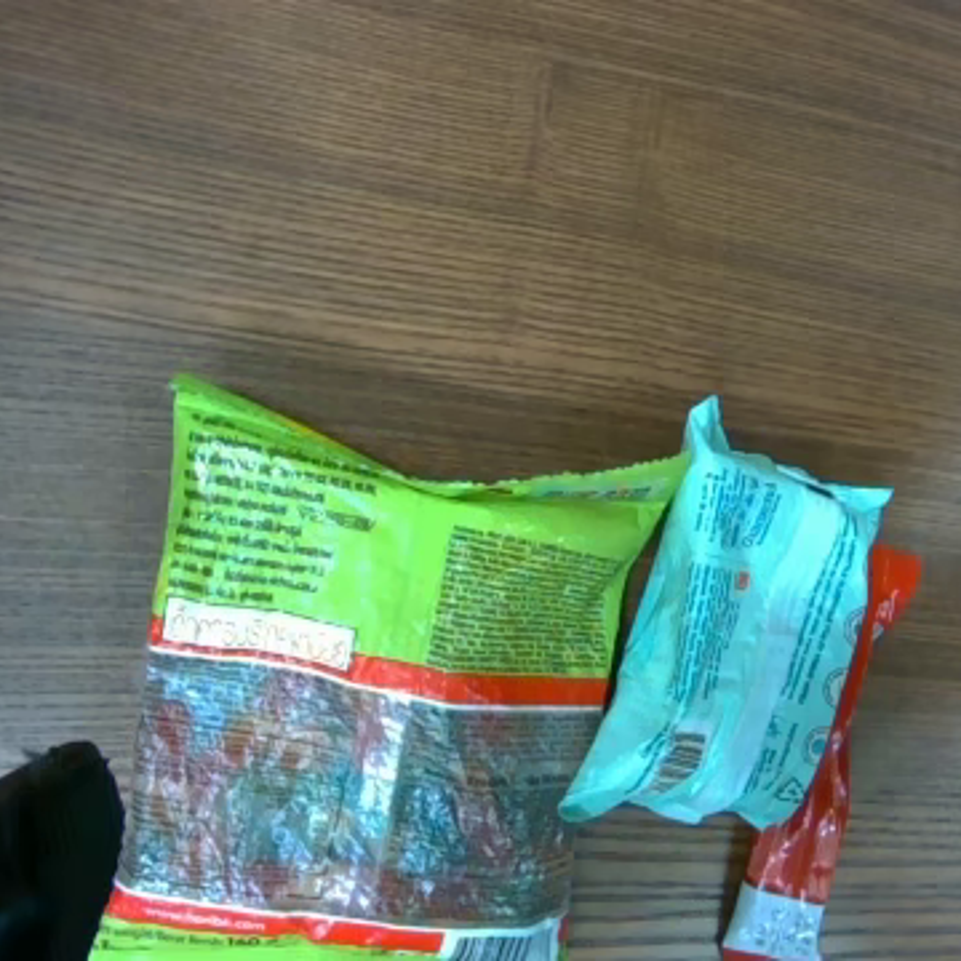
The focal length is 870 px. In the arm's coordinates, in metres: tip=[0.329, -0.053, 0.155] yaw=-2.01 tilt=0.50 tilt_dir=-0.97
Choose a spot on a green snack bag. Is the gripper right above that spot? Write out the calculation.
Green snack bag: at (383, 623)
Where the gripper would land: (412, 591)
Error right in the image ~ -0.007 m
Error up in the image ~ -0.009 m
Image right, in the arm's axes = (cos(yaw), sin(yaw)) = (cos(-2.01), sin(-2.01)) = (-0.425, -0.905)
Image up, in the arm's axes = (-sin(yaw), cos(yaw)) = (0.905, -0.425)
Move = error right * image right + error up * image up = -0.007 * (-0.425, -0.905) + (-0.009) * (0.905, -0.425) = (-0.005, 0.010) m
Goal = tip + move = (0.329, -0.053) + (-0.005, 0.010) = (0.324, -0.043) m
Distance to move = sqrt((-0.005)**2 + 0.010**2) = 0.011 m
Lined up (within 0.02 m)? 0.011 < 0.02, so yes
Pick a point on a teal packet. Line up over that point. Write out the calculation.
Teal packet: at (708, 746)
Where the gripper would land: (412, 591)
Error right in the image ~ 0.083 m
Error up in the image ~ -0.046 m
Image right, in the arm's axes = (cos(yaw), sin(yaw)) = (cos(-2.01), sin(-2.01)) = (-0.425, -0.905)
Image up, in the arm's axes = (-sin(yaw), cos(yaw)) = (0.905, -0.425)
Move = error right * image right + error up * image up = 0.083 * (-0.425, -0.905) + (-0.046) * (0.905, -0.425) = (-0.077, -0.056) m
Goal = tip + move = (0.329, -0.053) + (-0.077, -0.056) = (0.252, -0.109) m
Distance to move = sqrt((-0.077)**2 + (-0.056)**2) = 0.095 m
Already lined up (within 0.02 m)? 0.095 >= 0.02, so no
